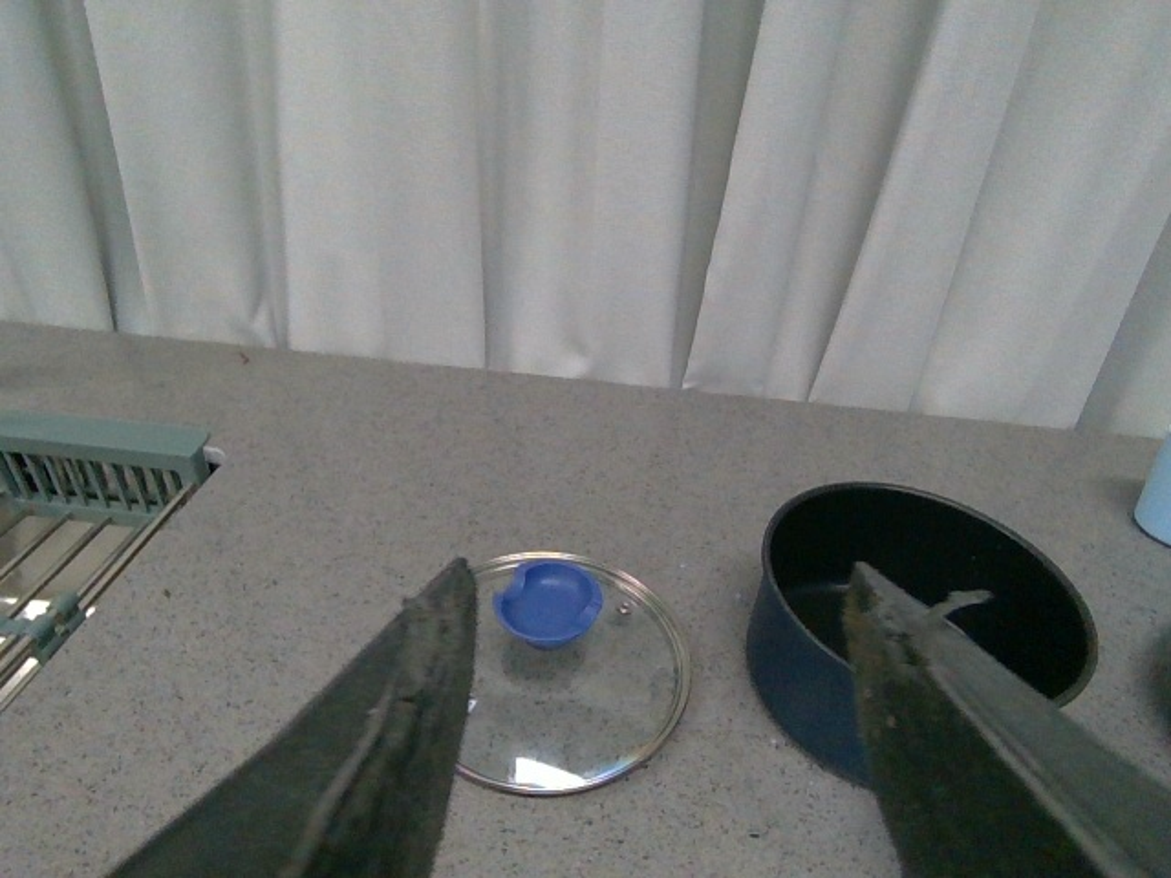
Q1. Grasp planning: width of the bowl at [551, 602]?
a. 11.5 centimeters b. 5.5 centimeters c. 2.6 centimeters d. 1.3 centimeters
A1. b

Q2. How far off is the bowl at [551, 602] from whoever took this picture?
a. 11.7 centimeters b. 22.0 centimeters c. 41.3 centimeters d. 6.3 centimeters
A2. c

